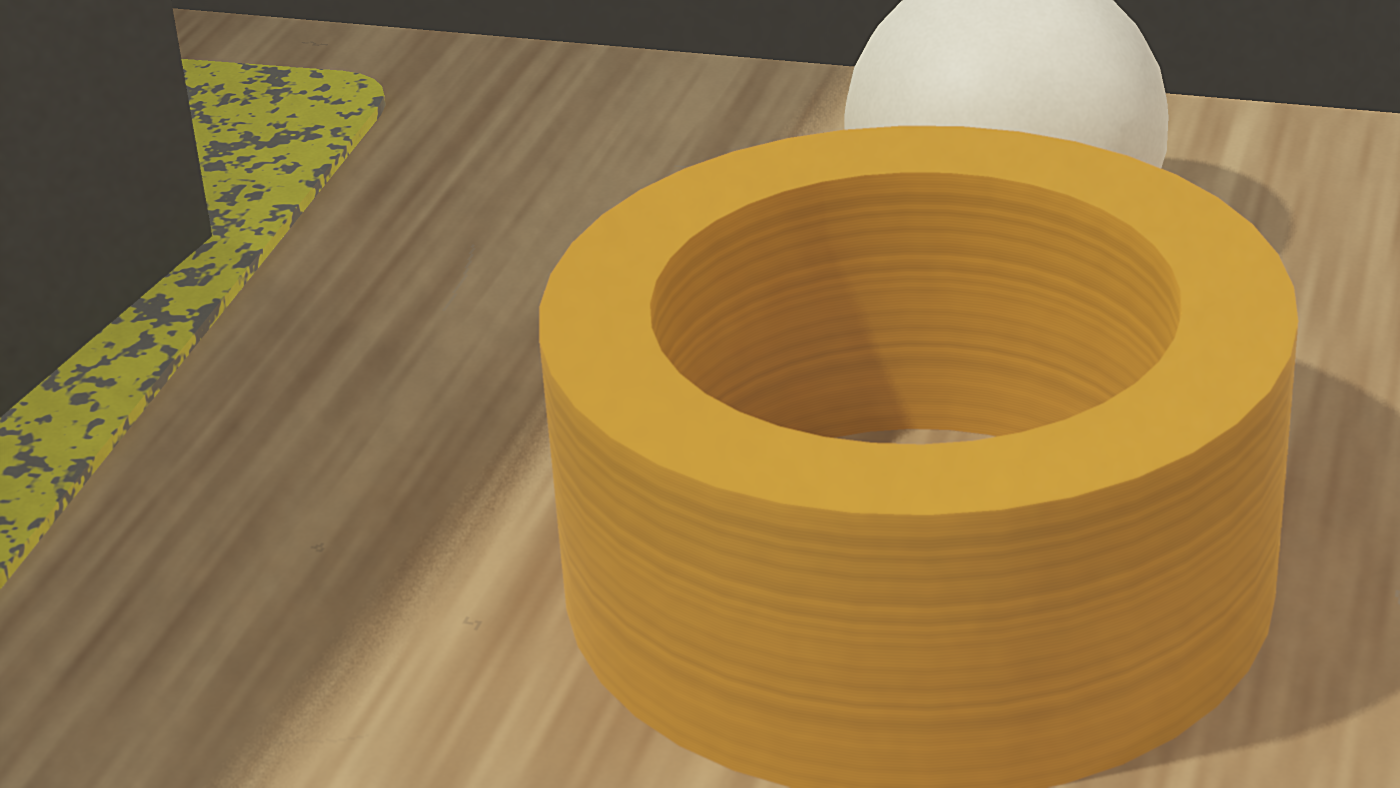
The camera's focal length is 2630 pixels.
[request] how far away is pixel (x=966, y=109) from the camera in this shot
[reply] 43.7 cm
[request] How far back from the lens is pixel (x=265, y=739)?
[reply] 37.6 cm
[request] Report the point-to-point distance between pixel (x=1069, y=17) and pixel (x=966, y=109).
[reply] 2.4 cm
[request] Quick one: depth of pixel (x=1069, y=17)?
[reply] 44.1 cm
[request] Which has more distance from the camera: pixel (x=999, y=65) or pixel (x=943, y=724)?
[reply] pixel (x=999, y=65)
